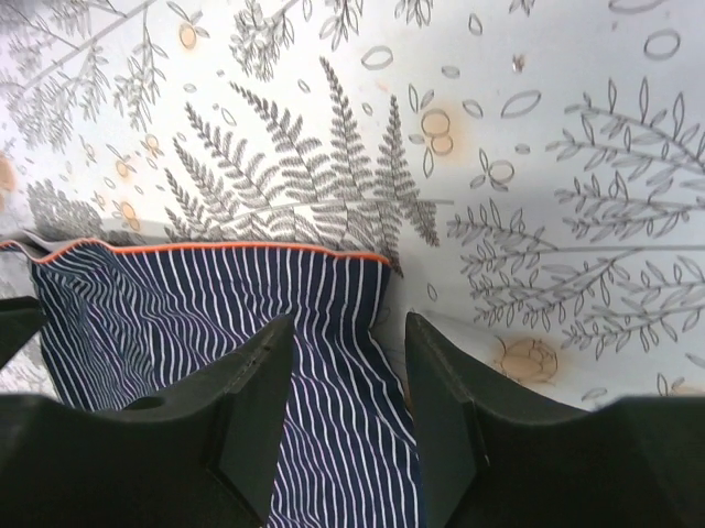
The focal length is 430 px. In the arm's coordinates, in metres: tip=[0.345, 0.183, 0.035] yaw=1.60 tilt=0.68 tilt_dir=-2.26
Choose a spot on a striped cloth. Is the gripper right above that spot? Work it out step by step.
Striped cloth: at (140, 316)
Going straight down, the gripper lands at: (375, 301)
Offset right in the picture ≈ -0.158 m
Offset up in the picture ≈ -0.054 m
Picture right, in the arm's axes = (cos(yaw), sin(yaw)) = (cos(1.60), sin(1.60)) = (-0.029, 1.000)
Picture up, in the arm's axes = (-sin(yaw), cos(yaw)) = (-1.000, -0.029)
Move = offset right · picture right + offset up · picture up = -0.158 · (-0.029, 1.000) + (-0.054) · (-1.000, -0.029) = (0.059, -0.156) m
Target = tip + move = (0.345, 0.183) + (0.059, -0.156) = (0.404, 0.027) m
Distance to move = √(0.059² + (-0.156)²) = 0.167 m
Lined up (within 0.02 m)? 0.167 ≥ 0.02, so no
